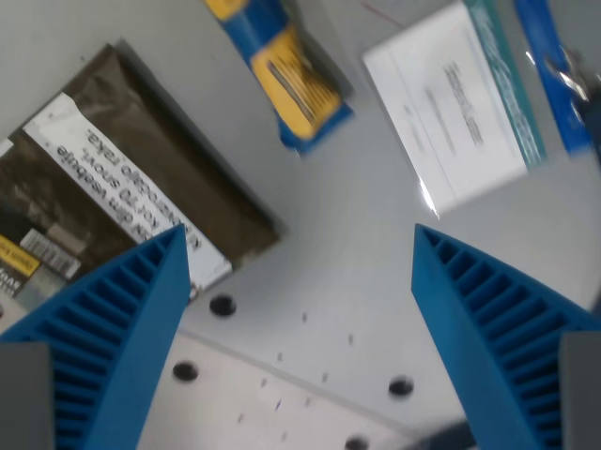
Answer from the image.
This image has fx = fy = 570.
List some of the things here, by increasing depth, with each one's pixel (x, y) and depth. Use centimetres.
blue yellow snack wrapper: [307, 109]; 29.6 cm
brown tobacco pouch: [104, 168]; 33.6 cm

